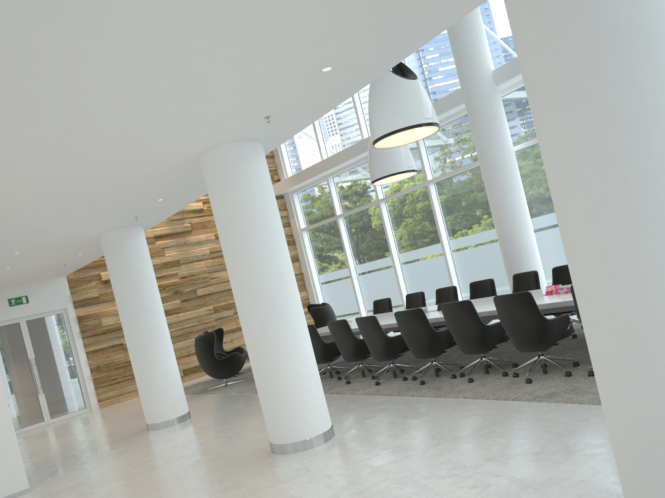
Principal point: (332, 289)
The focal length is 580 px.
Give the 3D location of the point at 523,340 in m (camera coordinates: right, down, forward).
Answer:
(2.02, 0.55, 6.07)

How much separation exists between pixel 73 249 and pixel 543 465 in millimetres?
8332

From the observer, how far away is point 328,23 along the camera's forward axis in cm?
357

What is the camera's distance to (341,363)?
10.8m

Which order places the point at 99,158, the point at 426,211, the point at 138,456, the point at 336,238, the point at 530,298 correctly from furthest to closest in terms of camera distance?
the point at 336,238 → the point at 426,211 → the point at 138,456 → the point at 530,298 → the point at 99,158

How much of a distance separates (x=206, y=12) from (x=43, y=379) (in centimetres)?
1155

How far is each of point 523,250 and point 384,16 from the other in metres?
7.56

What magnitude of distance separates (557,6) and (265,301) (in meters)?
3.76

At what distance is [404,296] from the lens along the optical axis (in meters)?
14.0

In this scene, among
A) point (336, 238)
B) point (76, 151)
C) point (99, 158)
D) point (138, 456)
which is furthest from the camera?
point (336, 238)

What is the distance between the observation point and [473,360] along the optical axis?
7.91m

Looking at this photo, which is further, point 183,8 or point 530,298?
point 530,298

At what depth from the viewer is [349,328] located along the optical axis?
833cm

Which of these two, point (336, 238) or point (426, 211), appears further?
point (336, 238)

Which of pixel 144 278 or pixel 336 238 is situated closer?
pixel 144 278

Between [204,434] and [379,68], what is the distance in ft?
16.8

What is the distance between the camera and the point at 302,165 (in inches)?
630

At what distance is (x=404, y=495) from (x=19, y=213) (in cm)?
513

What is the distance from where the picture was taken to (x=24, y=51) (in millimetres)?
3021

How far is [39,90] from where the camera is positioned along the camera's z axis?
3.51m

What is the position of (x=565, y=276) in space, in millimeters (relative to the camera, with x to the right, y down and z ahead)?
(3337, -176, 8231)

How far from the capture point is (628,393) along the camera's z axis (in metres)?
2.58

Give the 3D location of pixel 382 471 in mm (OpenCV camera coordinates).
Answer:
(394, 1432, 4503)
